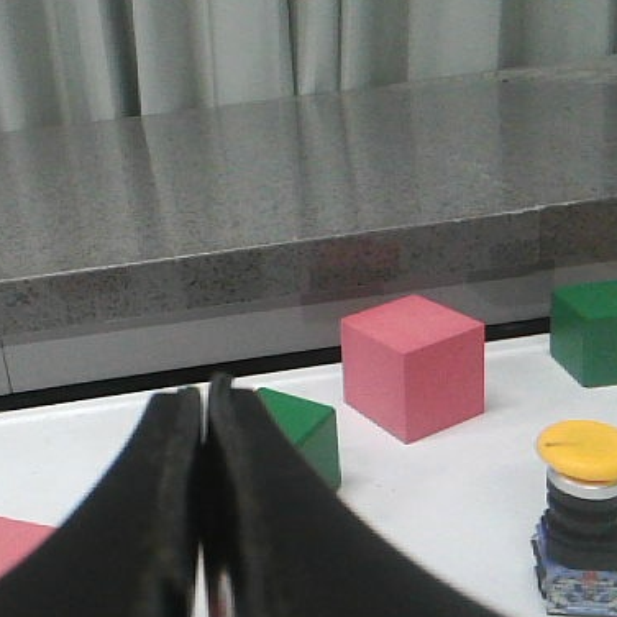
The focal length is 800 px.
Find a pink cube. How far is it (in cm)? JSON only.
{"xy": [414, 353], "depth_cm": 45.6}
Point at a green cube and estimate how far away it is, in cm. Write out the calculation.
Location: (606, 324)
Endpoints: (607, 281), (607, 384)
Apparent size = 384 − 281 = 103 px
Physical size ≈ 6.7 cm
Distance from the camera = focal length × physical size ÷ apparent size = 800 × 6.7 ÷ 103 = 52.0 cm
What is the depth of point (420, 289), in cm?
55.7
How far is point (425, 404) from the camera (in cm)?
47.1
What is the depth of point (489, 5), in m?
1.122
